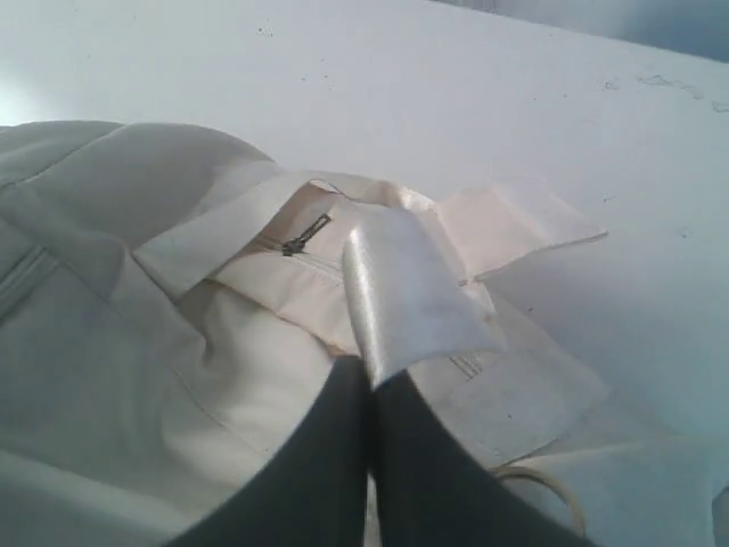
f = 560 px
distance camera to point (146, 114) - 21 inches.
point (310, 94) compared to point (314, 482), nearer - Point (314, 482).
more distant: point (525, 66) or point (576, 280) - Point (525, 66).
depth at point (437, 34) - 19 inches.
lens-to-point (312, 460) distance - 3 inches.
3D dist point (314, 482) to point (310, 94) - 18 inches.
